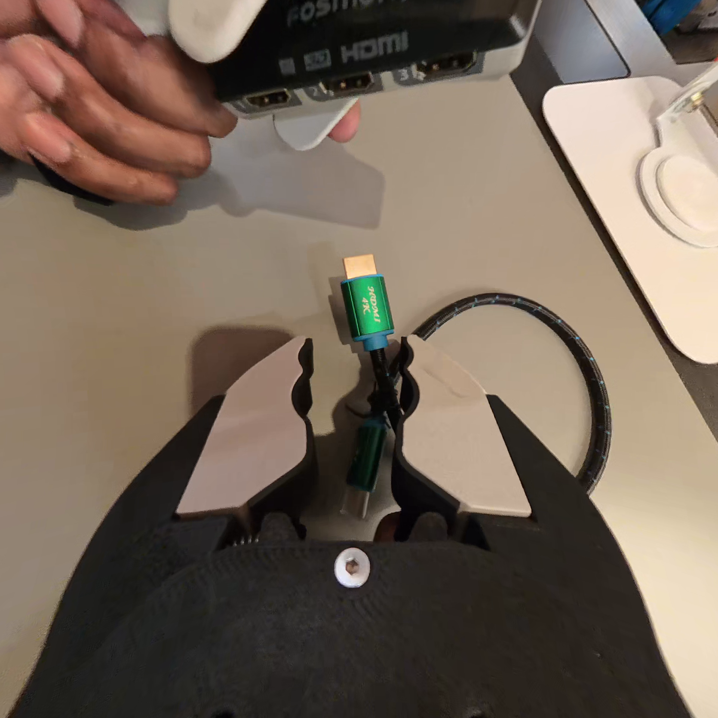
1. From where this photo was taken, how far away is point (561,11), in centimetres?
25.9 cm
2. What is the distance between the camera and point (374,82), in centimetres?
8.4 cm
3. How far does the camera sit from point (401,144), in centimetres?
19.1 cm
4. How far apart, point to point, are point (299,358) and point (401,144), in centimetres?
16.5 cm
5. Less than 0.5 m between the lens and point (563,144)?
Yep
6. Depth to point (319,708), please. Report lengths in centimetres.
3.7 cm
